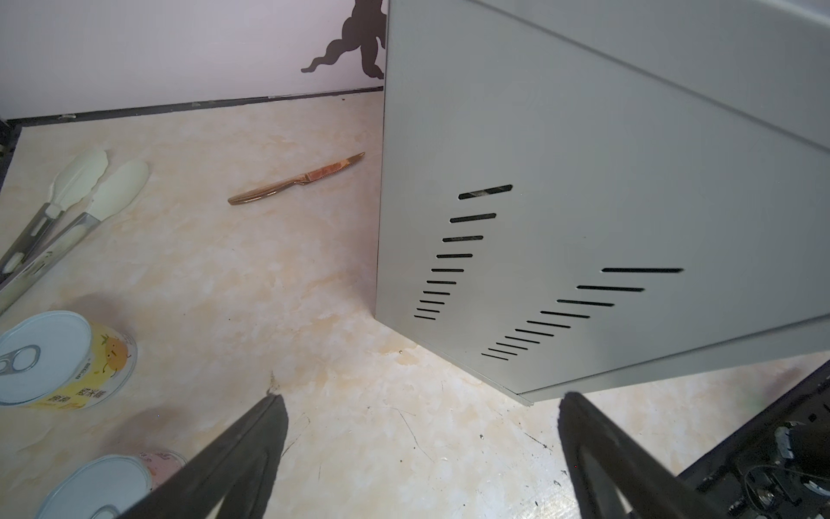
Prompt: What about the yellow can, within 0.5 m of the jaw tips? (Y/N)
Response: Y

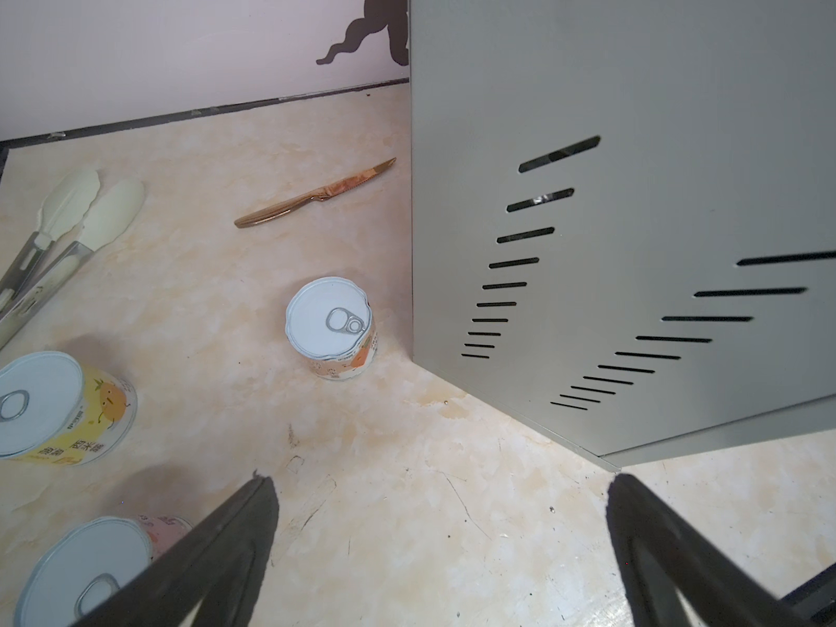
Prompt: What about the yellow can near column 51, row 412, within 0.7 m of the jaw tips? (Y/N)
Response: Y

